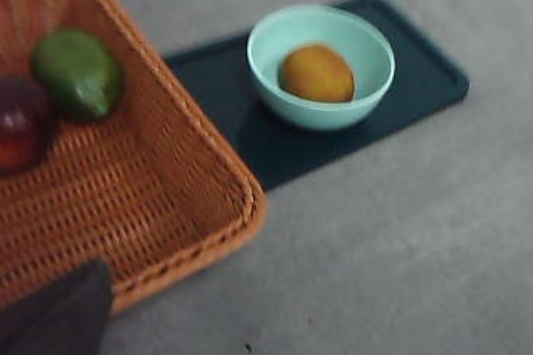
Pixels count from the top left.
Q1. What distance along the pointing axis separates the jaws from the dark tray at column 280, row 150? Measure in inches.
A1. 15.4

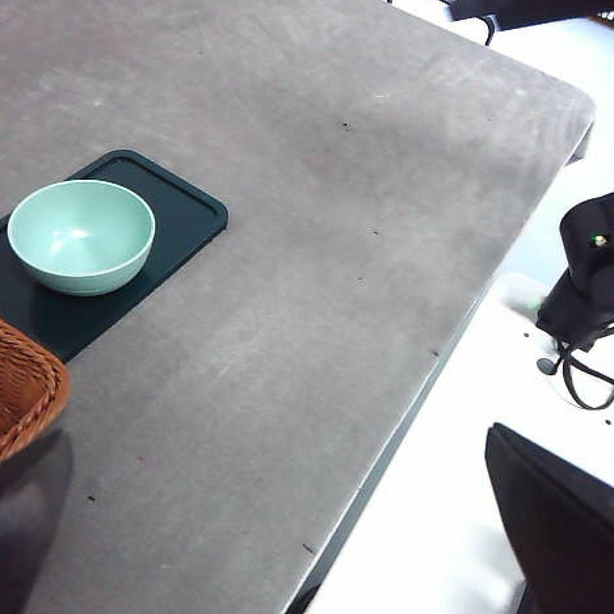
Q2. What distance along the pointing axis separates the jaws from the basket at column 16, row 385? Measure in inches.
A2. 11.2

